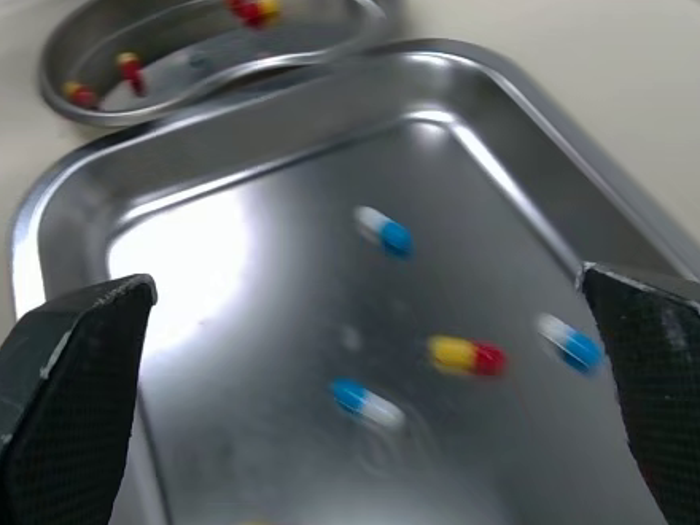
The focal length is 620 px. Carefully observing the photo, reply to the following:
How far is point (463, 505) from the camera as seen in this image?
0.596 feet

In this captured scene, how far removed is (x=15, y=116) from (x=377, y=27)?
183mm

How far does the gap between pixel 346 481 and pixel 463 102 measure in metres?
0.164

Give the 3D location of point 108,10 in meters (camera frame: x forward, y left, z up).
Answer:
(0.316, 0.127, 0.133)

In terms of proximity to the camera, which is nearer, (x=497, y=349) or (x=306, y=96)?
(x=497, y=349)

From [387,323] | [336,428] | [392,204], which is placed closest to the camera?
[336,428]

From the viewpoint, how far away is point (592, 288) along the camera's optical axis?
0.328 feet

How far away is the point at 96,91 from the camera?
0.299 metres

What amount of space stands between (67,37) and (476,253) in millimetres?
229

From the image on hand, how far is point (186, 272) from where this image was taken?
0.236 m

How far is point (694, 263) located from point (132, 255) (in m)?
0.197

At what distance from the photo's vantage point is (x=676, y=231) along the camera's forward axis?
0.207m

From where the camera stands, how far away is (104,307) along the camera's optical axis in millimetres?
79

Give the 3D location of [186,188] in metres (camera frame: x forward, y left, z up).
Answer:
(0.260, 0.069, 0.031)

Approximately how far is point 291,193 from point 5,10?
24.0 centimetres

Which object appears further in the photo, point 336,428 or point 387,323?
point 387,323

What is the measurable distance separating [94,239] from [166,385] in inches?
2.86

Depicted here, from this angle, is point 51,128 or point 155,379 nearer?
point 155,379

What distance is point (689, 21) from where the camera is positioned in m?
0.304

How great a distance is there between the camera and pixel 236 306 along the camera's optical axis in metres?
0.226

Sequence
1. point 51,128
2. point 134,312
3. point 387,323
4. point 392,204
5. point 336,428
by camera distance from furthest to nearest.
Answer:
1. point 51,128
2. point 392,204
3. point 387,323
4. point 336,428
5. point 134,312

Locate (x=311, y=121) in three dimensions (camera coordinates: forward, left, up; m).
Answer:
(0.270, 0.017, 0.062)

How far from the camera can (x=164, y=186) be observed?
258 mm
